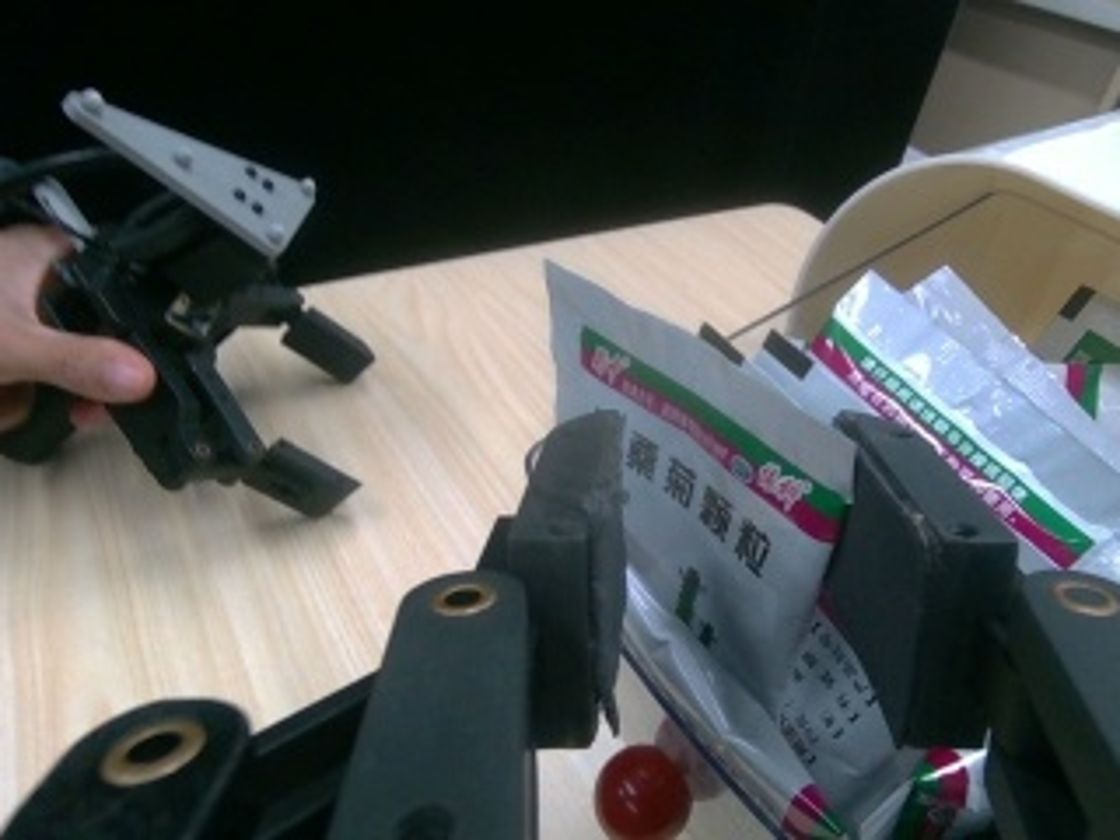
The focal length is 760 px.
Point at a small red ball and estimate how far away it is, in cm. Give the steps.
Location: (645, 799)
Opposite edges: (596, 792), (687, 792)
Span in the image = 687 − 596 = 91 px
Real span ≈ 1.6 cm
Distance = focal length × real span ÷ span in the image = 760 × 1.6 ÷ 91 = 13.4 cm
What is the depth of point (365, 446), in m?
0.359
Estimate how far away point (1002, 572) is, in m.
0.068
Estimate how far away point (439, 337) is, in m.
0.435
